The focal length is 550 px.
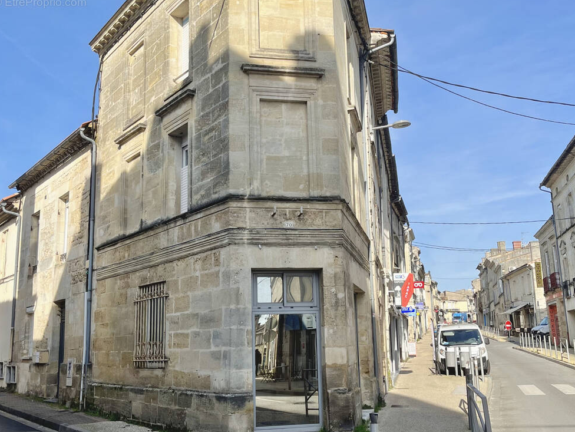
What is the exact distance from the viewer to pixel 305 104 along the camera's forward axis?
10.1m

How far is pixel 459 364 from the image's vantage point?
762 inches

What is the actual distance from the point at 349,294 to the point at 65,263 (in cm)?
935

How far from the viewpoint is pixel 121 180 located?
1305cm

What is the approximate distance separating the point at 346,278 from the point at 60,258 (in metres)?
9.97

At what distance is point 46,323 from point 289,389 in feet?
33.2

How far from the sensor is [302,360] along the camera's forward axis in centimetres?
932

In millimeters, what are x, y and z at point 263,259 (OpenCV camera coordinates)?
(-401, 724, 9218)

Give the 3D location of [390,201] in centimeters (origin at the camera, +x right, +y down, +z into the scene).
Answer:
(559, -80, 2965)

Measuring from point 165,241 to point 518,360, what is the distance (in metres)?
20.5

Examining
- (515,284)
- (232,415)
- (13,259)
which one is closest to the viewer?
(232,415)

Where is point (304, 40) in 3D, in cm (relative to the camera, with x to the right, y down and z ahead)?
(33, -328, 1026)

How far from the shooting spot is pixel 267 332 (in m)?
9.24

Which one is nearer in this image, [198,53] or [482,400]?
[482,400]

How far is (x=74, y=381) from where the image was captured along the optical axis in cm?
1371

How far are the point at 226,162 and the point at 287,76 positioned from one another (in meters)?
1.99

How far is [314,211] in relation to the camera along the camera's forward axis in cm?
954

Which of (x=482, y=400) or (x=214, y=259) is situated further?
(x=214, y=259)

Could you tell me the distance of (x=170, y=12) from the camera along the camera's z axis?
11944mm

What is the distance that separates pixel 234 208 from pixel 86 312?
20.7ft

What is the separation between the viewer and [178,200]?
11286 mm

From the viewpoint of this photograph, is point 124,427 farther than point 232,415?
Yes

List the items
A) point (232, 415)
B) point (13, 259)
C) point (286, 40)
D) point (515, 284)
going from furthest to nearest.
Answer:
1. point (515, 284)
2. point (13, 259)
3. point (286, 40)
4. point (232, 415)
